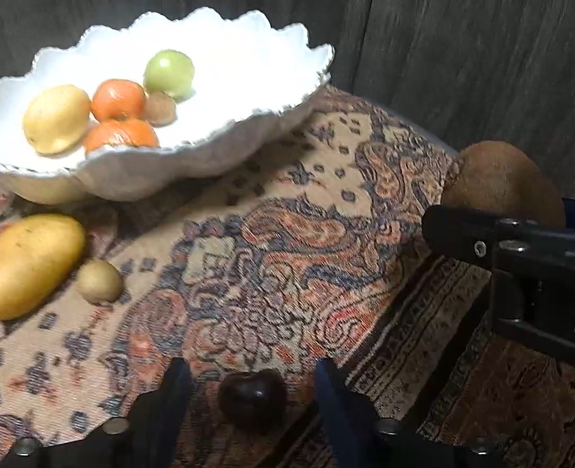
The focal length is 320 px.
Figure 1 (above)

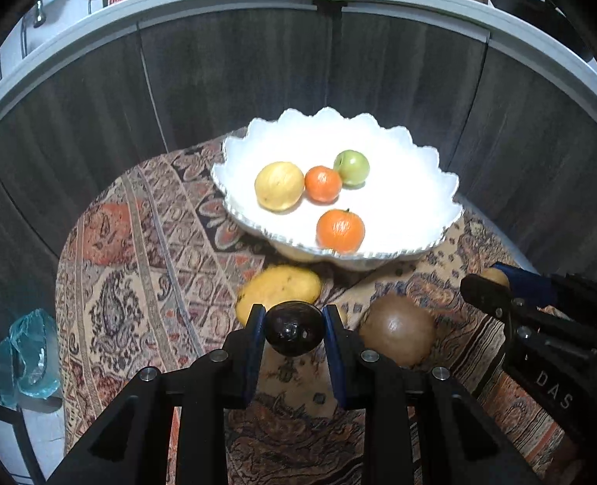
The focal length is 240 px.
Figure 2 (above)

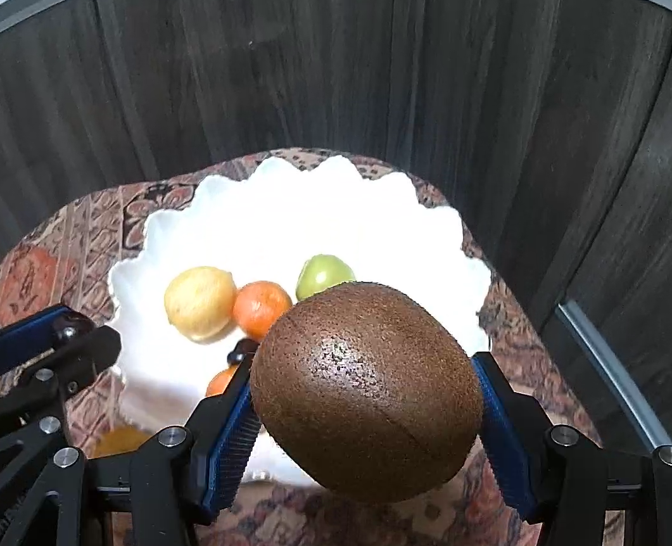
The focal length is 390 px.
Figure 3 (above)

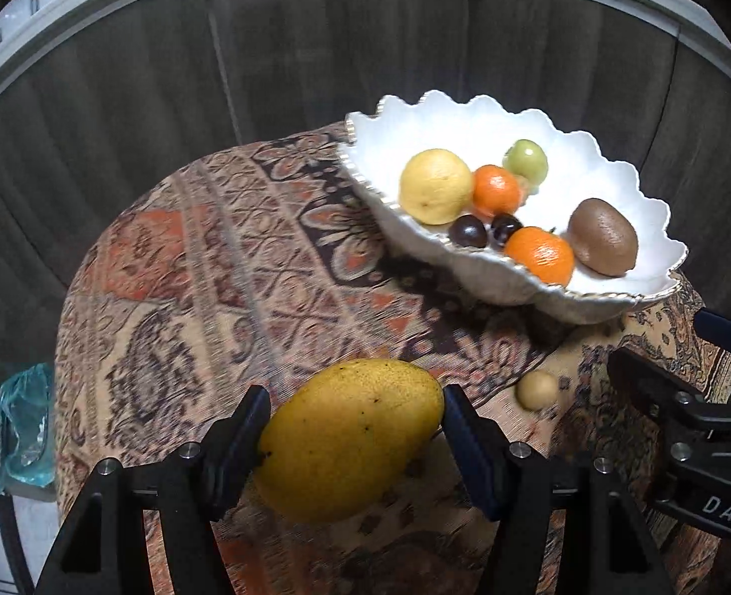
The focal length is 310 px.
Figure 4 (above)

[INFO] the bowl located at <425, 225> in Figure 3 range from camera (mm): 313
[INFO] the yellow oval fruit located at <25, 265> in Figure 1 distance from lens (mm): 121
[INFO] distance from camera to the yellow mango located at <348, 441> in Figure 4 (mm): 87
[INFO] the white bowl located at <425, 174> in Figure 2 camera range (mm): 278
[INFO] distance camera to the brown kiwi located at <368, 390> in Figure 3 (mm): 80
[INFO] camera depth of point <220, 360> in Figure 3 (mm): 294
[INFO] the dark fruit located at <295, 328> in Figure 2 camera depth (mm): 99
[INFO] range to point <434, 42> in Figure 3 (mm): 466
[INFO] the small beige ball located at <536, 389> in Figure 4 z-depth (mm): 134
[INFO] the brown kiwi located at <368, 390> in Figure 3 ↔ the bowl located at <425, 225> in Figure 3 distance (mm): 250
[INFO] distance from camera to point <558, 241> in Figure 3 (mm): 361
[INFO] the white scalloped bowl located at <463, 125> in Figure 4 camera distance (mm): 279
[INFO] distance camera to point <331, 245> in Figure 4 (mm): 219
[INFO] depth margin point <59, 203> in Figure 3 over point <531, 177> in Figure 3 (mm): 130
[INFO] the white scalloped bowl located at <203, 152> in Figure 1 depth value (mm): 144
